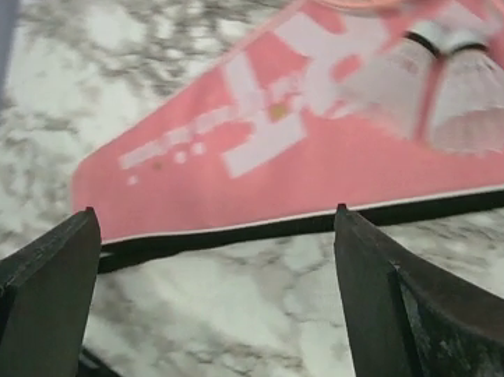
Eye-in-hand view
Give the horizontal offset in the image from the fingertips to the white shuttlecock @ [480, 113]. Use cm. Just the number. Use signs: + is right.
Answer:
+14.9
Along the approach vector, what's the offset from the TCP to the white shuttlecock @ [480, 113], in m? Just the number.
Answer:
0.140
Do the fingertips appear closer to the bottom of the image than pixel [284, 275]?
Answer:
no
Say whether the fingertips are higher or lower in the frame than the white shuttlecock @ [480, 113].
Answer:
lower
